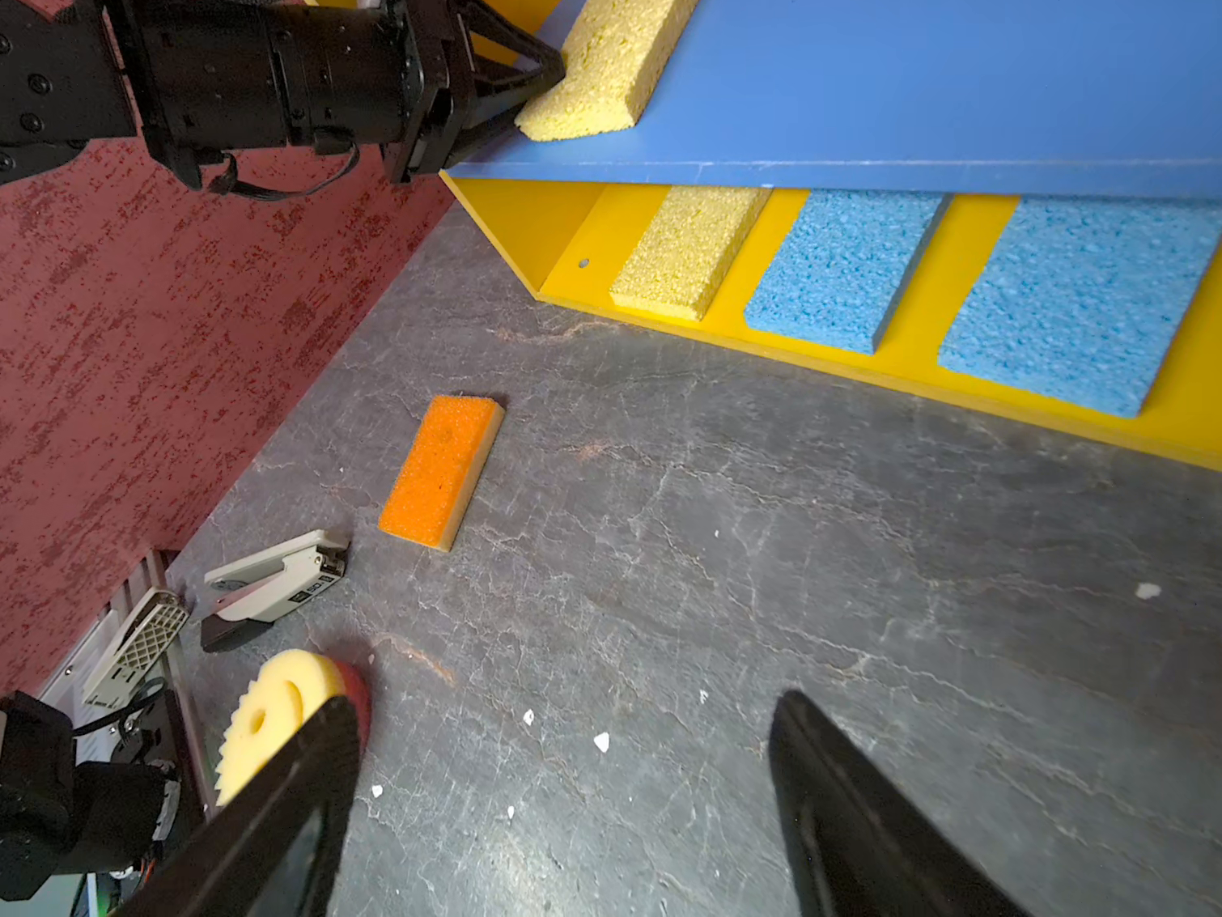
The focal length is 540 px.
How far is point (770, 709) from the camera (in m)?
0.257
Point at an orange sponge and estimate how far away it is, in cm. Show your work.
Position in the image: (427, 503)
Opposite edges: (412, 541), (469, 397)
Size in pixels = √((469 − 412)² + (541 − 397)²) = 155 px
Actual size ≈ 11.4 cm
Depth = focal length × actual size ÷ size in pixels = 540 × 11.4 ÷ 155 = 39.7 cm
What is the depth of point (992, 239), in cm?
29.2
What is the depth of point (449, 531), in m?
0.403
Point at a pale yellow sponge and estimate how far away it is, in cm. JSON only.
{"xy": [638, 8], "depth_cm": 31.2}
